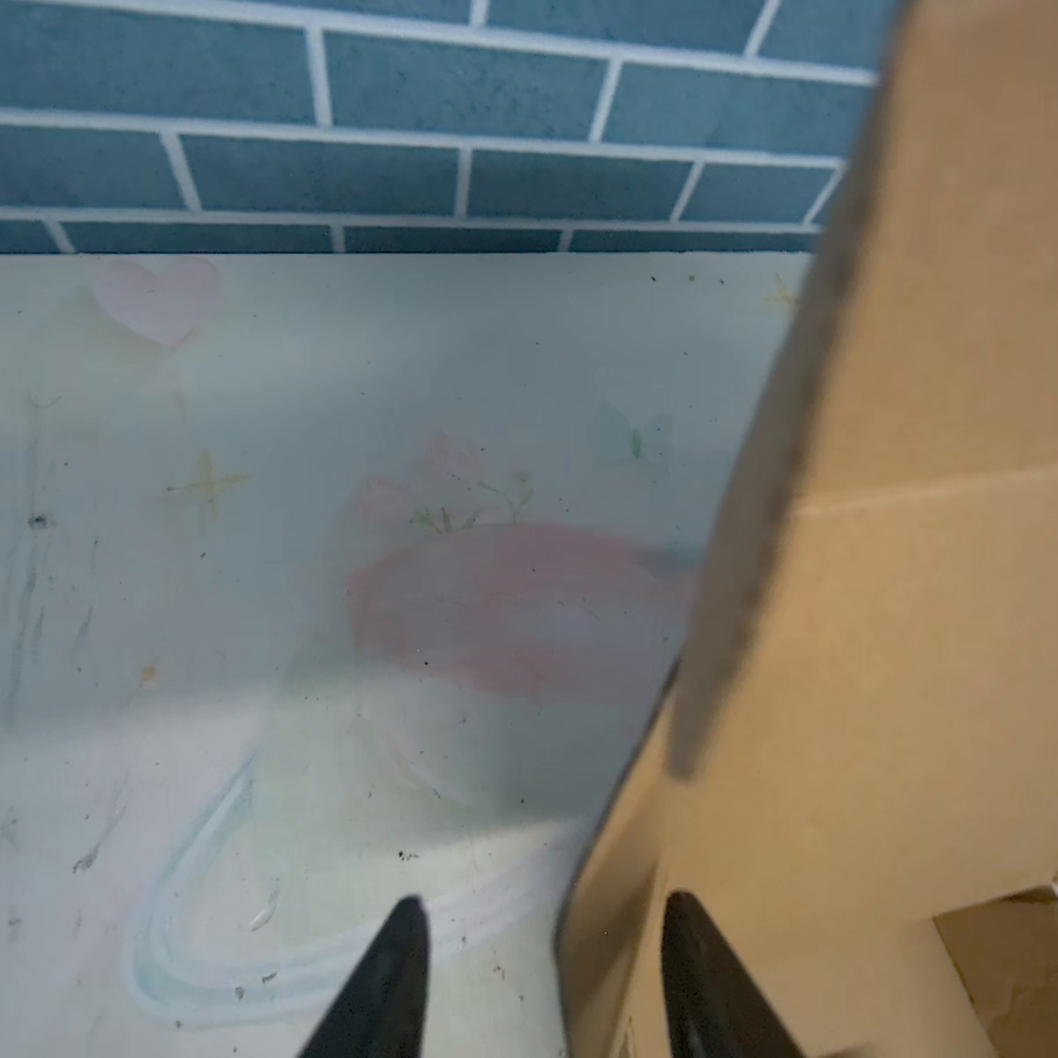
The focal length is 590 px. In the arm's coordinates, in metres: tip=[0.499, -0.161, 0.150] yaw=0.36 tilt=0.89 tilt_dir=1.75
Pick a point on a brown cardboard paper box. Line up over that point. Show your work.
Brown cardboard paper box: at (1049, 651)
Going straight down, the gripper lands at: (452, 881)
Offset right in the picture ≈ 0.099 m
Offset up in the picture ≈ 0.043 m
Picture right, in the arm's axes = (cos(yaw), sin(yaw)) = (cos(0.36), sin(0.36)) = (0.936, 0.352)
Picture up, in the arm's axes = (-sin(yaw), cos(yaw)) = (-0.352, 0.936)
Move = offset right × picture right + offset up × picture up = 0.099 × (0.936, 0.352) + 0.043 × (-0.352, 0.936) = (0.078, 0.075) m
New position = tip + move = (0.499, -0.161) + (0.078, 0.075) = (0.577, -0.086) m
Length of the move = √(0.078² + 0.075²) = 0.108 m
Lined up before moving (within 0.02 m)? 0.108 ≥ 0.02, so no
